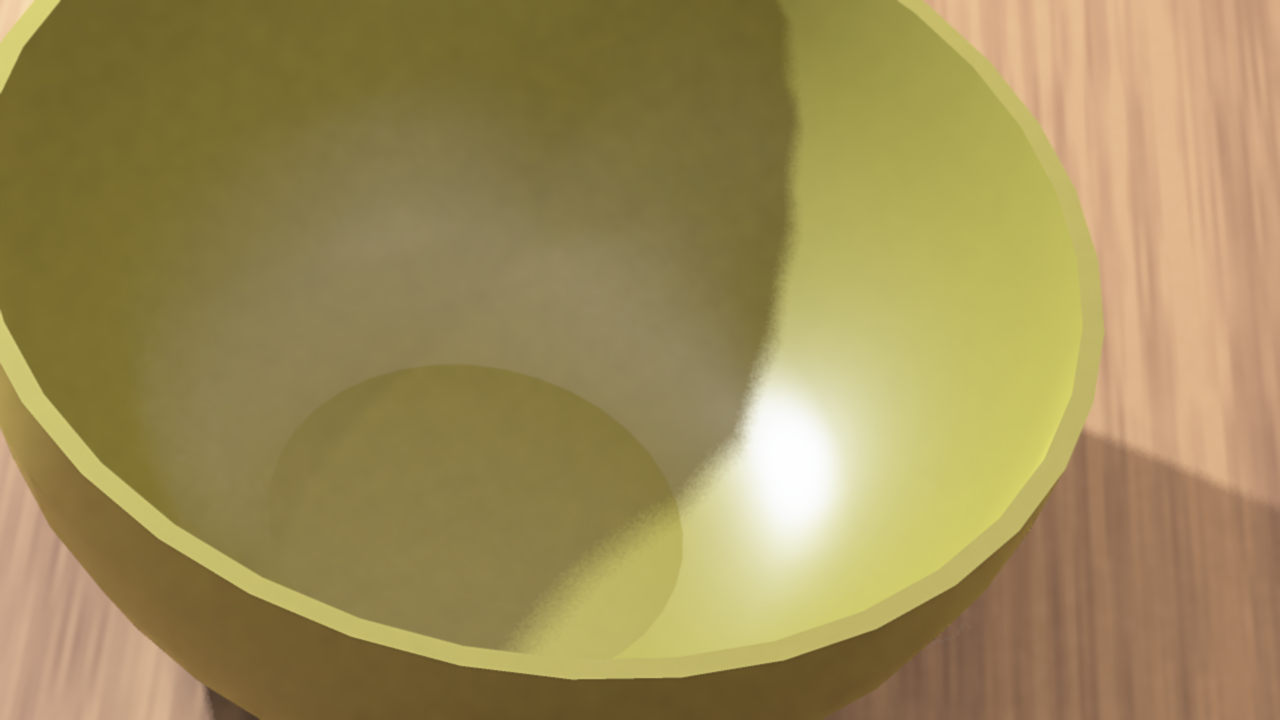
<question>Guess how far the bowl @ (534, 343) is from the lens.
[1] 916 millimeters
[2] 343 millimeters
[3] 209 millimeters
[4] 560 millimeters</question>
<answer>4</answer>
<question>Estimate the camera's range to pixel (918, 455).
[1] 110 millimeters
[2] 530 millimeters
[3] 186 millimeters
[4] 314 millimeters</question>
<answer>2</answer>
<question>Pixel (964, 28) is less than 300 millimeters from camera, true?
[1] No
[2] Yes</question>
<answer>1</answer>
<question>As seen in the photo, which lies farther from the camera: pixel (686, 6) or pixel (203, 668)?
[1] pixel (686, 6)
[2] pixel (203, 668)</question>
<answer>1</answer>
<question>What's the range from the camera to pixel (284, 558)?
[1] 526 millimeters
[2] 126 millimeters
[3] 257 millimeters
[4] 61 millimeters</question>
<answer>1</answer>
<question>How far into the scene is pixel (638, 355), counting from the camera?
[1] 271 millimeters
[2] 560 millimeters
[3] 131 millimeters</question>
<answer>2</answer>
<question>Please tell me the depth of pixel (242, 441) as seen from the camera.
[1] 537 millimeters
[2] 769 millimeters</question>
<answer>1</answer>
